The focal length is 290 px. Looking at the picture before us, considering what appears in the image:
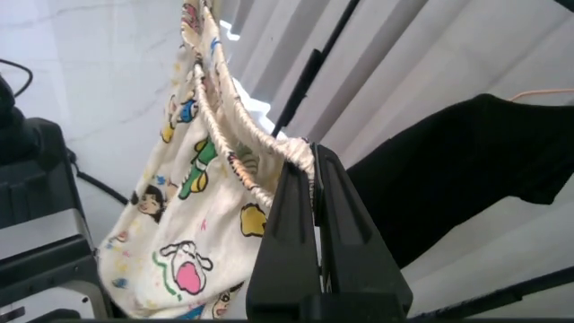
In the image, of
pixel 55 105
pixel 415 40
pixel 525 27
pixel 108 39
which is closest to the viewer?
pixel 525 27

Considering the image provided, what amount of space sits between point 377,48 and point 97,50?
1378mm

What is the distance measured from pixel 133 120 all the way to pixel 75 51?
520mm

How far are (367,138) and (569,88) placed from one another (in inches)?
23.67

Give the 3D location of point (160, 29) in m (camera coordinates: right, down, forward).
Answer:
(-0.752, -0.807, 1.763)

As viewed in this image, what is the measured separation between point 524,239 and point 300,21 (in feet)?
3.966

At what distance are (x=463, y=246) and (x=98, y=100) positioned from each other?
1.566 meters

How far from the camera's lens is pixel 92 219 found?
3.275 feet

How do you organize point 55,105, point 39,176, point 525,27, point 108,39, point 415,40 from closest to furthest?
point 39,176, point 525,27, point 415,40, point 55,105, point 108,39

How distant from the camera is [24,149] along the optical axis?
493 millimetres

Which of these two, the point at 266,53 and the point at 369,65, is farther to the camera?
the point at 266,53

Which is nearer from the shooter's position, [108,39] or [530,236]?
[530,236]

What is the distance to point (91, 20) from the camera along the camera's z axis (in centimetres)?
159.7

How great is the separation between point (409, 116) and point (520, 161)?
1.469 feet

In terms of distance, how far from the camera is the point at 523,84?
75.0 cm

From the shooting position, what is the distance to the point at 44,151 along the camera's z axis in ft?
1.711

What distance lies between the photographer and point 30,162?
502mm

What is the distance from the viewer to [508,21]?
757 mm

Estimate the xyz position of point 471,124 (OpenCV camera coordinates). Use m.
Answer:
(0.325, -0.063, 0.496)

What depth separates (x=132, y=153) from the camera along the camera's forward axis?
1.201 m

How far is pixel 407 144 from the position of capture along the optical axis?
20.04 inches

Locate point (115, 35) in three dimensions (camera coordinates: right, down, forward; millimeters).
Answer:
(-934, -695, 1592)

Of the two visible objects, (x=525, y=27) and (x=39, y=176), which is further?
(x=525, y=27)
